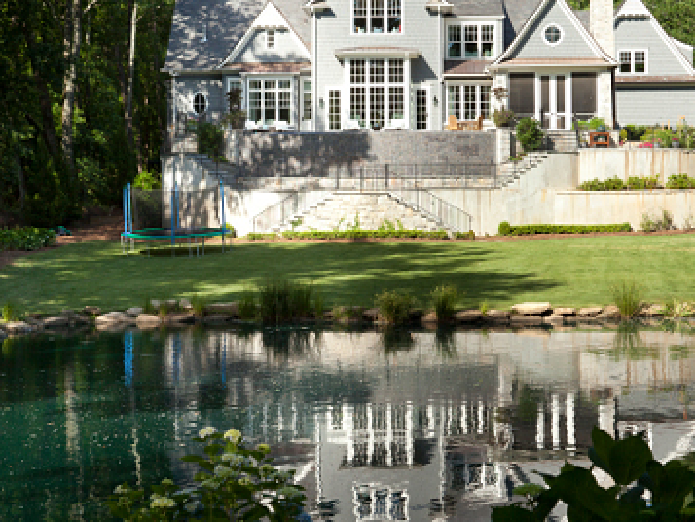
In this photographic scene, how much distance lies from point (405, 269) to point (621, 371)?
36.3 feet

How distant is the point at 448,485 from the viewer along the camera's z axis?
8.88 meters

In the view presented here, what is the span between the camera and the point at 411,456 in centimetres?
992

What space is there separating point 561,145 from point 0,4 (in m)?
19.1

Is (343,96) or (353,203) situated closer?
(353,203)

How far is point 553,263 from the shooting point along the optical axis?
25.1m

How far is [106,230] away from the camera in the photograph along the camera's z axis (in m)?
36.2

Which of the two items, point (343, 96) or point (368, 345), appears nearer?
point (368, 345)

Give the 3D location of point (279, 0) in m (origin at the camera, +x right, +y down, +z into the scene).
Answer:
(-3.03, -11.62, 43.62)

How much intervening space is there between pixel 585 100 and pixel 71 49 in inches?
811

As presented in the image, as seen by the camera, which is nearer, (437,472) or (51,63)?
(437,472)

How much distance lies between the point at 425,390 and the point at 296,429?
2358 millimetres

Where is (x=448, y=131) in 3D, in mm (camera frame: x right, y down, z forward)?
(3844, -4912, 36818)

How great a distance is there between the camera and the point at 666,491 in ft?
10.3

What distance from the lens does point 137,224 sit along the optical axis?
35.2 metres

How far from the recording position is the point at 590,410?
1164cm

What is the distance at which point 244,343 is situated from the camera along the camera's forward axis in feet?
55.5

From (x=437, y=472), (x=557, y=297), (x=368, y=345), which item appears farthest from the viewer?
(x=557, y=297)

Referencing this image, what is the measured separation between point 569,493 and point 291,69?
39.4 metres

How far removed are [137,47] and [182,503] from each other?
48.6 meters

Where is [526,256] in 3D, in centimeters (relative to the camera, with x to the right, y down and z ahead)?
(492, -13, 2664)

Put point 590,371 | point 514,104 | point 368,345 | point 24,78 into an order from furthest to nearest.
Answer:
point 514,104 → point 24,78 → point 368,345 → point 590,371

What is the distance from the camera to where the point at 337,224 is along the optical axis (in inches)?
1309
